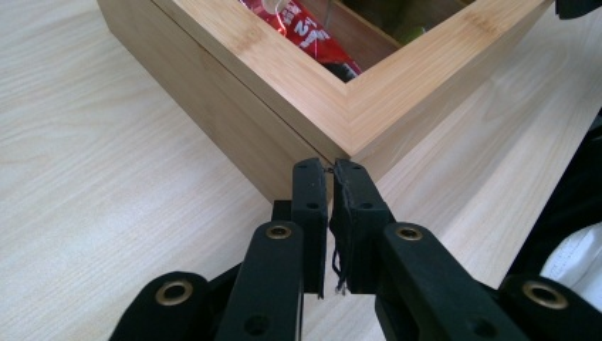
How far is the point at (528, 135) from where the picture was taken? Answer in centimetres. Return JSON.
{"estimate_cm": 24.1}

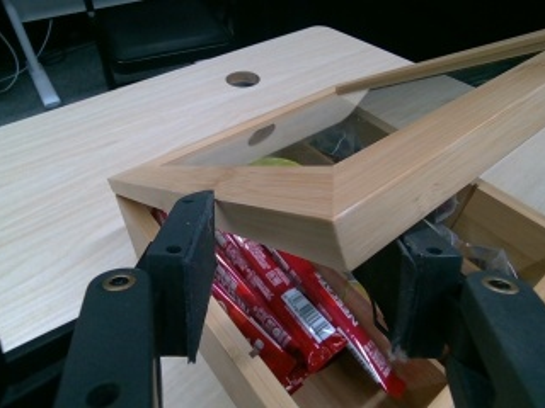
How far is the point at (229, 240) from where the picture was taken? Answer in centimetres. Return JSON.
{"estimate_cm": 23.9}

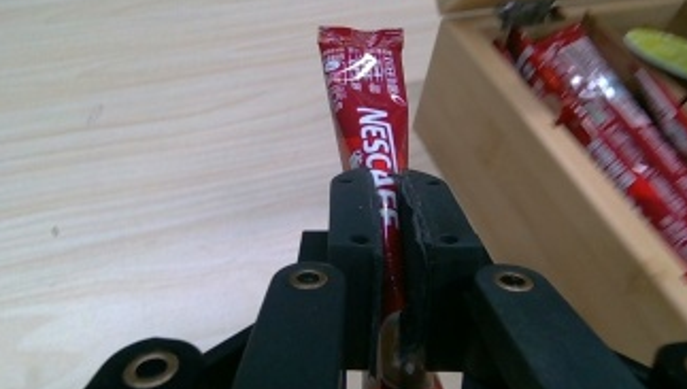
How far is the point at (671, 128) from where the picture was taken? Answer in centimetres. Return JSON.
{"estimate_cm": 18.5}

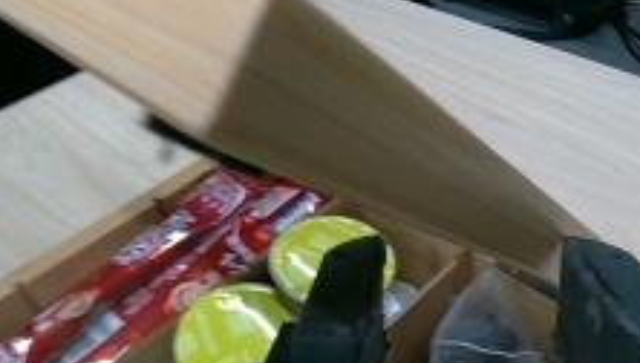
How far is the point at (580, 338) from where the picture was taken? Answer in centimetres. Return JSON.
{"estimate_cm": 8.6}

